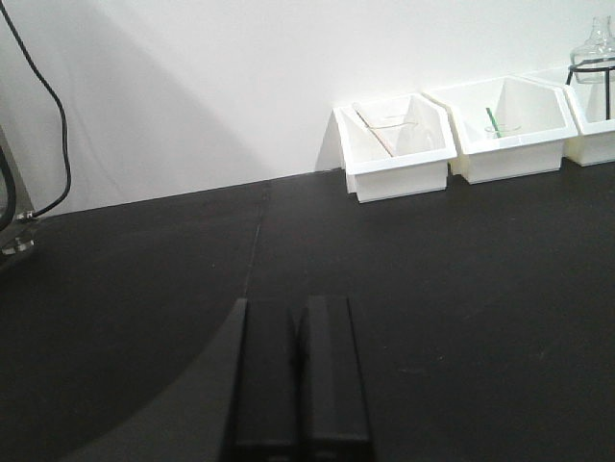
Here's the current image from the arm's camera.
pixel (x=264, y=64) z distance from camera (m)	0.833
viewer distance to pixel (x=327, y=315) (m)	0.107
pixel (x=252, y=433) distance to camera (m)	0.076
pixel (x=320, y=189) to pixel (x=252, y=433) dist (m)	0.723
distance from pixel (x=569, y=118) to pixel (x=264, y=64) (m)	0.482
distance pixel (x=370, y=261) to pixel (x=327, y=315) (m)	0.434
